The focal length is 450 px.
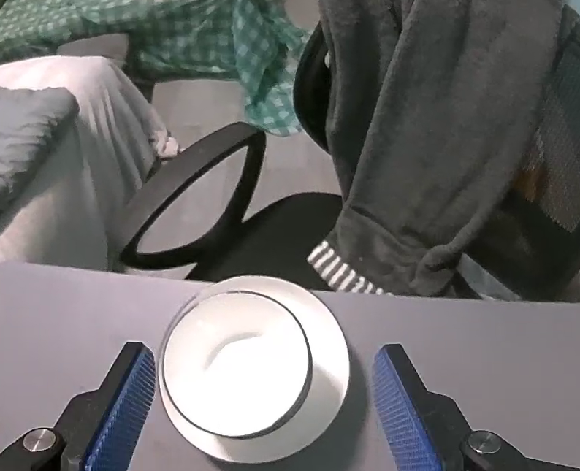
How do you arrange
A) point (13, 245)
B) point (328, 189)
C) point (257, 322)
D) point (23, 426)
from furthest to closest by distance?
point (328, 189) → point (13, 245) → point (23, 426) → point (257, 322)

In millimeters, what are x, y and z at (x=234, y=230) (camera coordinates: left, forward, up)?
(89, 714, 8)

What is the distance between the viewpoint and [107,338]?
43.7 centimetres

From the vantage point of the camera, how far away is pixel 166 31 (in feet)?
4.406

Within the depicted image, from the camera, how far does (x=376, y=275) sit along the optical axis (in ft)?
2.104

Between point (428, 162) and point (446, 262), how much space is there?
0.495 ft

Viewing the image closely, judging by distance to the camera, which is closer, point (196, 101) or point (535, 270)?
point (535, 270)

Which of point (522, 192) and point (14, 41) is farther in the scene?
point (14, 41)

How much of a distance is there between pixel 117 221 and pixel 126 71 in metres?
1.076

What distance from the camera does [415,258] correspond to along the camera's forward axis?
62.2 cm

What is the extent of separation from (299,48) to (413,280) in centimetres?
116.6

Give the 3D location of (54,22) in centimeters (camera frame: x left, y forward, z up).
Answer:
(80.8, 129.2, 75.1)

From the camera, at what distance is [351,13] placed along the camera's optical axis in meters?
0.446

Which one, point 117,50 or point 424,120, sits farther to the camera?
point 117,50

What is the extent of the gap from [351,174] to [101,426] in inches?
22.93

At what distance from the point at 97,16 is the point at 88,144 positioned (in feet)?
1.931

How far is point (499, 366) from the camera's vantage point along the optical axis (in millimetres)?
384

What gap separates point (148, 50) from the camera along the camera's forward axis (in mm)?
1413

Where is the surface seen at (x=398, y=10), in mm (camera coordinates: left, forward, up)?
(-117, 428, 238)

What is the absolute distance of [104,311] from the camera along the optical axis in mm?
452

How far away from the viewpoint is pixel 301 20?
1.634 metres

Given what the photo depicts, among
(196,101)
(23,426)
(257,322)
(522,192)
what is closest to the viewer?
(257,322)

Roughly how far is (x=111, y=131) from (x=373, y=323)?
924 millimetres
